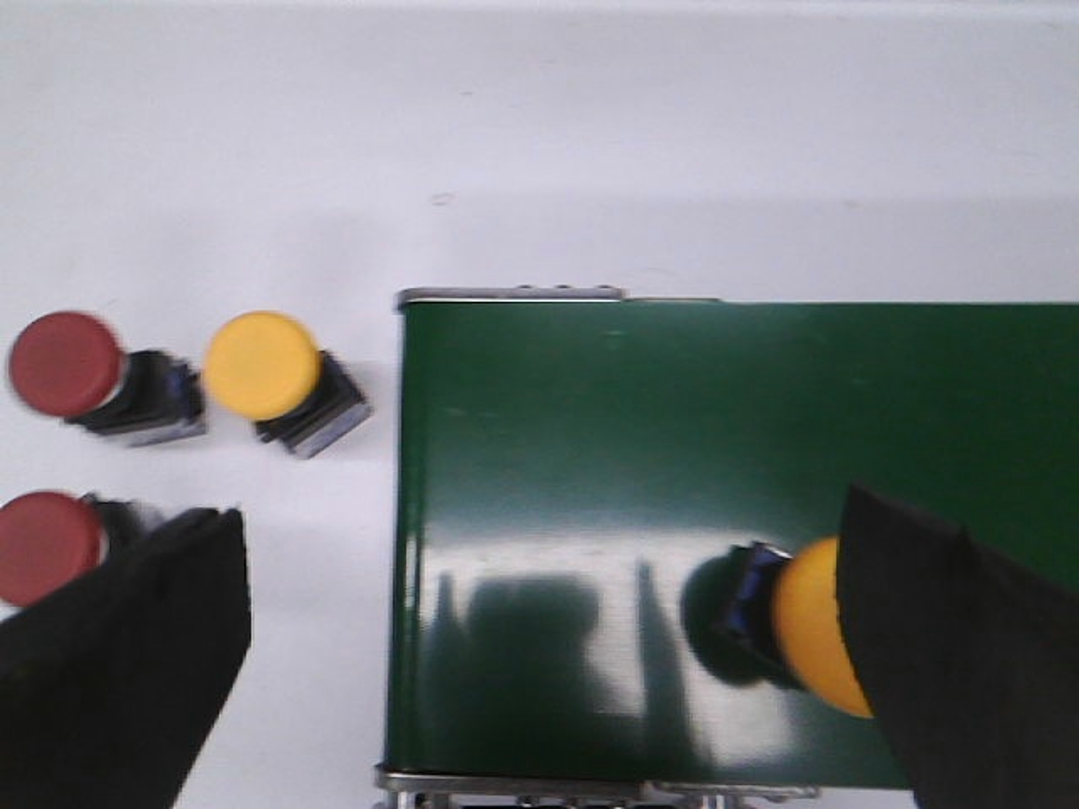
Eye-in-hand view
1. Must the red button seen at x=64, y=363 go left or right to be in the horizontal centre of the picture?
Right
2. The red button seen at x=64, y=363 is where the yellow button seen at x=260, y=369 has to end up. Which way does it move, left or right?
Left
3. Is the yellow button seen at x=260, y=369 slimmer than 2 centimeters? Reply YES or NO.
NO
